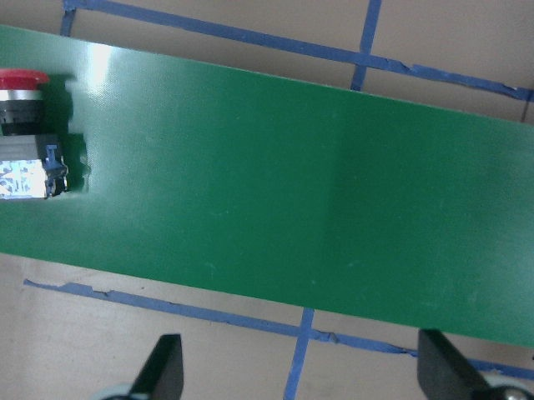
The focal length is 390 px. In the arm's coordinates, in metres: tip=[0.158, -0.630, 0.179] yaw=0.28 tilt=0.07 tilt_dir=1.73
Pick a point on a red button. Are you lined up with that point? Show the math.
Red button: pixel (13, 79)
Spot straight below the gripper: (285, 277)
Offset right in the picture ≈ -0.163 m
Offset up in the picture ≈ 0.130 m
Picture right, in the arm's axes = (cos(yaw), sin(yaw)) = (cos(0.28), sin(0.28)) = (0.961, 0.276)
Picture up, in the arm's axes = (-sin(yaw), cos(yaw)) = (-0.276, 0.961)
Move = offset right * picture right + offset up * picture up = -0.163 * (0.961, 0.276) + 0.130 * (-0.276, 0.961) = (-0.193, 0.080) m
New position = tip + move = (0.158, -0.630) + (-0.193, 0.080) = (-0.035, -0.550) m
Distance to move = sqrt((-0.193)^2 + 0.080^2) = 0.209 m
Lined up (within 0.02 m)? 0.209 >= 0.02, so no
